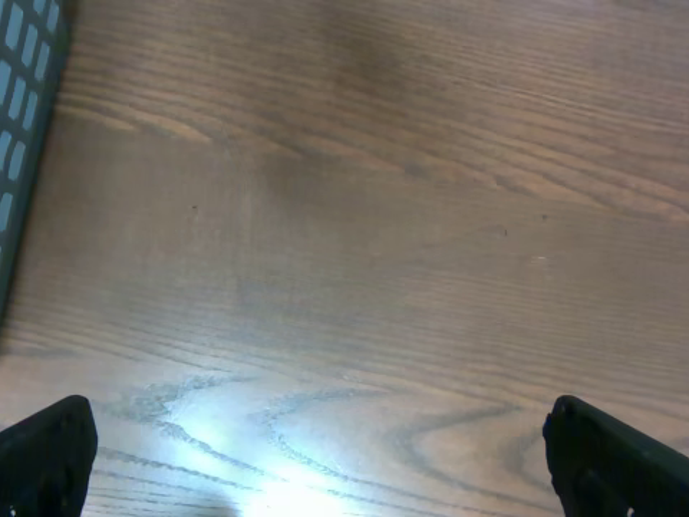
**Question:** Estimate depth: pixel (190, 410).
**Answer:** 14.3 inches

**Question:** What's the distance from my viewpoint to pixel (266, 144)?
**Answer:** 15.2 inches

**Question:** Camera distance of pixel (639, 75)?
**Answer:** 17.3 inches

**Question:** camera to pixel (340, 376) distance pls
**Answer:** 15.0 inches

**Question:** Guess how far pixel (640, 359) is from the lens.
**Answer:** 16.5 inches

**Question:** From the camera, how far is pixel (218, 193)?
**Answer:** 14.8 inches

